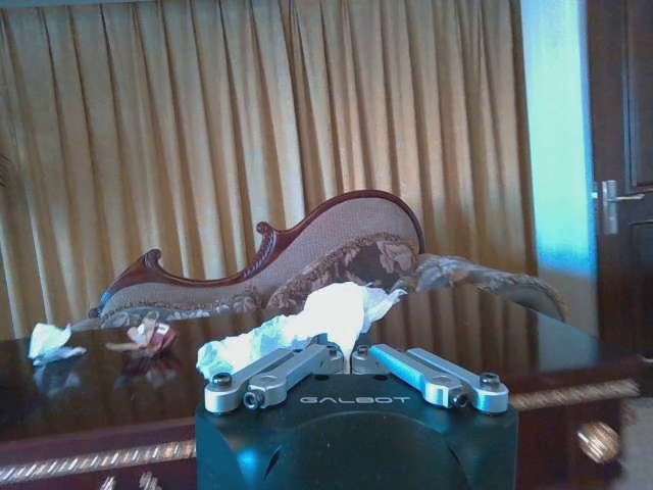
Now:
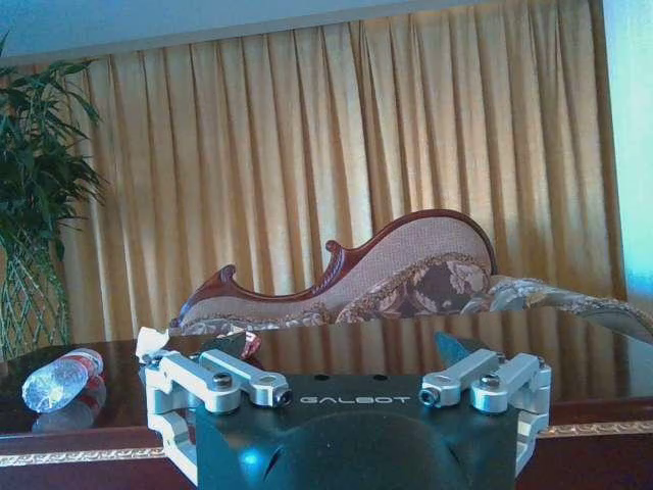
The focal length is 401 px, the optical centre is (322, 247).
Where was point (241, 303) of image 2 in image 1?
[168, 289]
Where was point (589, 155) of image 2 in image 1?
[507, 139]
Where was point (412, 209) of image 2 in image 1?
[344, 190]
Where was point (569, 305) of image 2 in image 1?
[488, 282]
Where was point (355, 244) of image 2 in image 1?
[287, 225]
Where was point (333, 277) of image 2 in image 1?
[264, 259]
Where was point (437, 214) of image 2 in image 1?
[368, 195]
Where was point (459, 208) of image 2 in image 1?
[390, 189]
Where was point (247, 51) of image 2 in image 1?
[168, 17]
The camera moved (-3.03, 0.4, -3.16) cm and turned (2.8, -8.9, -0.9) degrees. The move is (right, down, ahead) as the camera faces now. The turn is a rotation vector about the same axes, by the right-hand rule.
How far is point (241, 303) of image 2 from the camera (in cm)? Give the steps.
Same point in image 1: (168, 289)
Lens distortion: small
Without the rotation = (168, 289) rotated by (-2.8, 8.9, 0.9) degrees = (235, 305)
Parallax in x = 235 - 241 = -6 px, too small to triangulate
Estimated depth ≈ 206.1 cm
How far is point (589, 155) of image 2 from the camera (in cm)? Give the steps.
Same point in image 1: (507, 139)
Lens distortion: small
Without the rotation = (507, 139) rotated by (-2.8, 8.9, 0.9) degrees = (588, 155)
Parallax in x = 588 - 589 = -1 px, too small to triangulate
Estimated depth ≈ 249.8 cm
